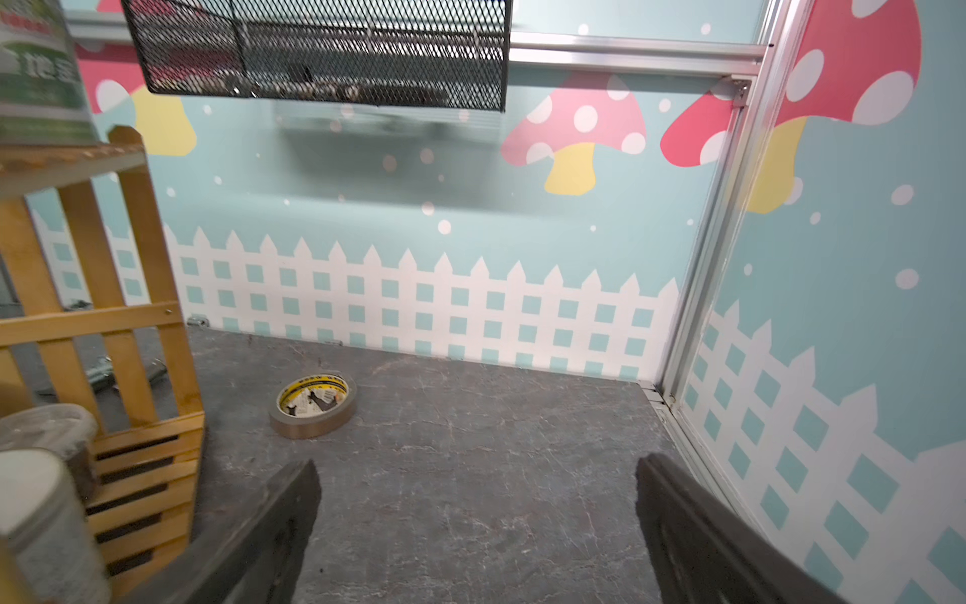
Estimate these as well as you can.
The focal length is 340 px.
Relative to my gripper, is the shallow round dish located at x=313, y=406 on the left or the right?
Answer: Left, I think.
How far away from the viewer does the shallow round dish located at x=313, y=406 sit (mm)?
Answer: Estimated at 416 mm.
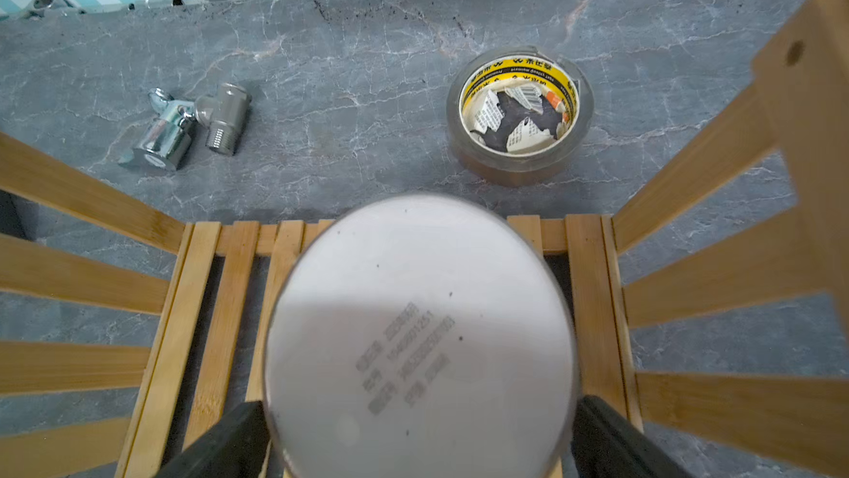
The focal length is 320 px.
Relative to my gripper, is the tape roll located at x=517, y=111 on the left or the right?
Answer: Right, I think.
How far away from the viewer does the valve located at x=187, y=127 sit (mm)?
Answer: Estimated at 276 mm.
